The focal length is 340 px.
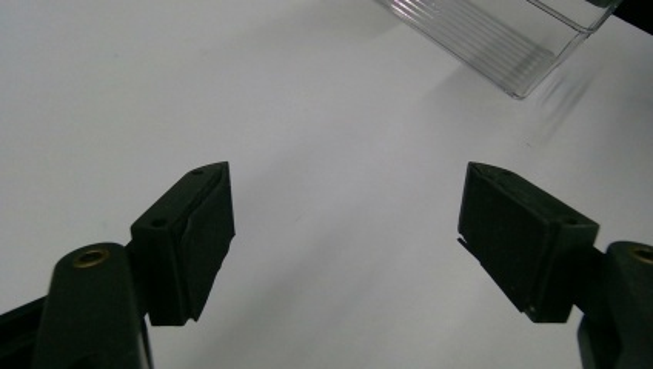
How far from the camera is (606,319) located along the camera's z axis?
0.064m

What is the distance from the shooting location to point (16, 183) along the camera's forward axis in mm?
193

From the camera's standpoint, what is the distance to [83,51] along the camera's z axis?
24.9 cm

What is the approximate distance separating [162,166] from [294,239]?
9.7 centimetres

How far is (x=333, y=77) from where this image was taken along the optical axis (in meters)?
0.277

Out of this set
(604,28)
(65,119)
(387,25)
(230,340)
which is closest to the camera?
(230,340)

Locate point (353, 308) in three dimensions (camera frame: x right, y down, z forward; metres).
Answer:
(0.015, 0.070, 0.190)

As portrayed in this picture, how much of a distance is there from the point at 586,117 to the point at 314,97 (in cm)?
25.1

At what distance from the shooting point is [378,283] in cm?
19.9

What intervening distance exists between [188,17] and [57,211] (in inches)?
7.40

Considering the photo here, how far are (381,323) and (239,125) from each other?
161 millimetres

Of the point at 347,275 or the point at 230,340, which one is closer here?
the point at 230,340

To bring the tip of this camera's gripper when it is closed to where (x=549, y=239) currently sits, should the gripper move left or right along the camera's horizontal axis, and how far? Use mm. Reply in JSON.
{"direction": "right", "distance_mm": 38}

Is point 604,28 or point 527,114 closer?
point 527,114

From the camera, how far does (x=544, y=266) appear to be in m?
0.073

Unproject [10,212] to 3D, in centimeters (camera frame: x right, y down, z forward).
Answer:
(-17.6, 1.6, 18.5)

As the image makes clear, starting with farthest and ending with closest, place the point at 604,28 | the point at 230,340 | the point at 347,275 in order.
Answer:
1. the point at 604,28
2. the point at 347,275
3. the point at 230,340

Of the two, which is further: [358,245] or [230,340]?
[358,245]

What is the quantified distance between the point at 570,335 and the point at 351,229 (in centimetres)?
14.8

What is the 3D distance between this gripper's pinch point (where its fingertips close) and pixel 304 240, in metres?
0.102

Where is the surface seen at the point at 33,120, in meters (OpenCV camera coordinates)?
(-0.190, -0.042, 0.215)

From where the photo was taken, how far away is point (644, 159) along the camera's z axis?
29.0 centimetres

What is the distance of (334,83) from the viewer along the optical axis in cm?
27.4

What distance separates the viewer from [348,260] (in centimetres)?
20.3

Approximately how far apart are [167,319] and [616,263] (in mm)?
93

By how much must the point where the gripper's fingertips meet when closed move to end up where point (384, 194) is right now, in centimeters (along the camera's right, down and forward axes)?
(3.0, 0.5, 11.9)

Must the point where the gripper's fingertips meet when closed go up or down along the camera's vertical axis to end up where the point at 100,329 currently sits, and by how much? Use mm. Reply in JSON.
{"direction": "down", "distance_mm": 21}
